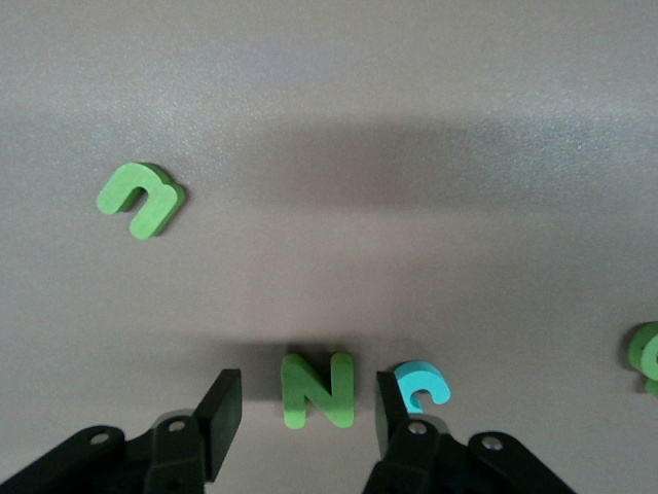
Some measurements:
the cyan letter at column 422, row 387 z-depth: 163 millimetres
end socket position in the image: not in the image
